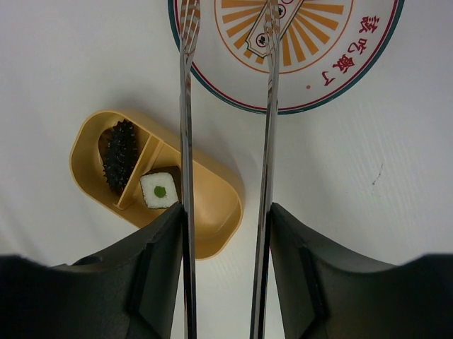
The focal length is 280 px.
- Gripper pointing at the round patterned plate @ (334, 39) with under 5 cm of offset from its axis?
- No.
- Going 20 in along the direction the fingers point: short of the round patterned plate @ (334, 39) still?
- No.
